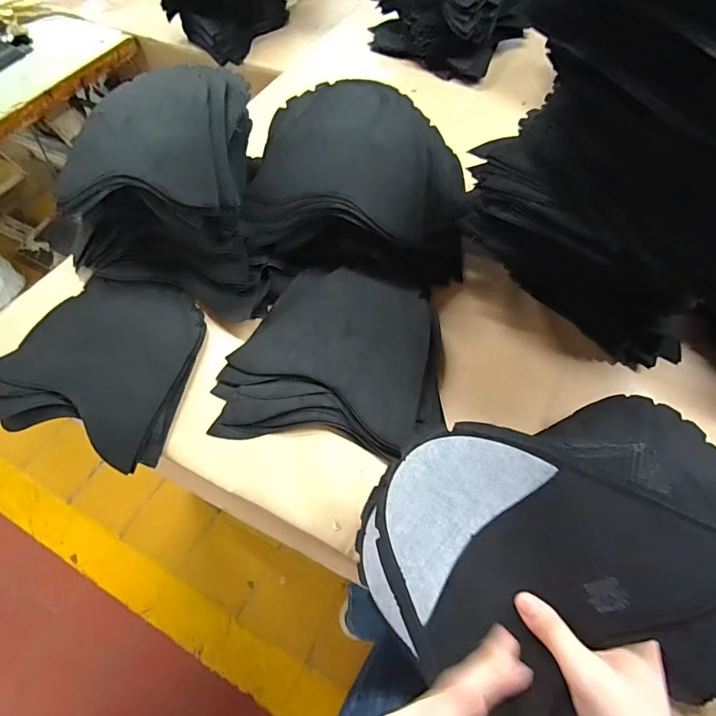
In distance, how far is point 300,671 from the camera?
1.018m

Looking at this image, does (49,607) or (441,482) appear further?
(49,607)

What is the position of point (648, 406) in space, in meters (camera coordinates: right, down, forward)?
(0.321, 0.054, 0.484)

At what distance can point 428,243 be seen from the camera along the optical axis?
1.898 ft

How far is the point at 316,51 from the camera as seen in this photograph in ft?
3.298

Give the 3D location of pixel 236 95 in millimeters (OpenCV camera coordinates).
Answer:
(-160, -346, 579)

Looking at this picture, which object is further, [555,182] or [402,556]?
[555,182]

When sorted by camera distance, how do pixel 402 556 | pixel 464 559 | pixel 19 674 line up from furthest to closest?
pixel 19 674 > pixel 402 556 > pixel 464 559

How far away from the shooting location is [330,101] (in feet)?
1.950

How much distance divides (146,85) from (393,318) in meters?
0.473

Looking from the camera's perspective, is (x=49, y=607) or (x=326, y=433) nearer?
(x=326, y=433)

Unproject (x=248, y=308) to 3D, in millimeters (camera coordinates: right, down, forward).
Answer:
(-150, -68, 602)

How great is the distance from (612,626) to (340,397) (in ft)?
1.096

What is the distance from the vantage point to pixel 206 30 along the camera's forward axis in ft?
3.292

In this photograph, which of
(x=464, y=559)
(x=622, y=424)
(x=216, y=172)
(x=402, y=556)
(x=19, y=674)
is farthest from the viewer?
(x=19, y=674)

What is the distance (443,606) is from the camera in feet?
1.135

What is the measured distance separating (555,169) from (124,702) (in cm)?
134.6

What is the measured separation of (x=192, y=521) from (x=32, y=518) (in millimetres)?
464

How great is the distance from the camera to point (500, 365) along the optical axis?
0.570m

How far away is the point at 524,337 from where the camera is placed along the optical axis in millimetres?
590

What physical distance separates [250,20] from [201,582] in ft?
4.561

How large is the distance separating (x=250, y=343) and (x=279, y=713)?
0.911 m

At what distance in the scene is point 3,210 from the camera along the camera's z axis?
68.40 inches
